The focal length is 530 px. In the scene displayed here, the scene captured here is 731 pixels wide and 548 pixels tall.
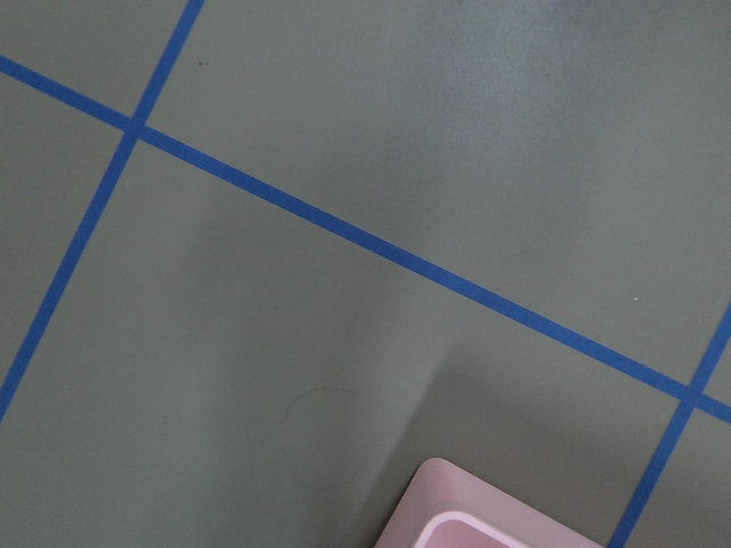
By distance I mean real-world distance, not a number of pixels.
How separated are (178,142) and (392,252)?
158 mm

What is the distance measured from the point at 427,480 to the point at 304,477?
9.0 cm

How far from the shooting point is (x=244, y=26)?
1.134 feet

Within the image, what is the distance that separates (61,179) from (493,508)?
0.34 m

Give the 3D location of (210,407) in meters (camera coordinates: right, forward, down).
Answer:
(-0.103, 0.349, 0.089)

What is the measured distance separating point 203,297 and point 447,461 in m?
0.19

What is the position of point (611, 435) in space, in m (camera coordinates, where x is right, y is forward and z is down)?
(0.158, 0.340, 0.105)

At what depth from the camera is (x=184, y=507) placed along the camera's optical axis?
1.148 feet

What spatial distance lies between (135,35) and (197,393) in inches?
9.43

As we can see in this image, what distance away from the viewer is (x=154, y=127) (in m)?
0.35

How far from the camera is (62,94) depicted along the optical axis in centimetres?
34.9

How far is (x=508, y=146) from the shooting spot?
0.34m

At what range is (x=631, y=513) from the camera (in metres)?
0.34

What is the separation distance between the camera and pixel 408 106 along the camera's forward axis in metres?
0.34

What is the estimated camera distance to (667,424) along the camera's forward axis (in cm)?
33.9

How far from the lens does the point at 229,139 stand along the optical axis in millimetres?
346

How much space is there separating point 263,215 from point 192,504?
19.7cm

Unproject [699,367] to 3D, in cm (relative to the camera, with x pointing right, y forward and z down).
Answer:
(21.4, 33.8, 6.1)
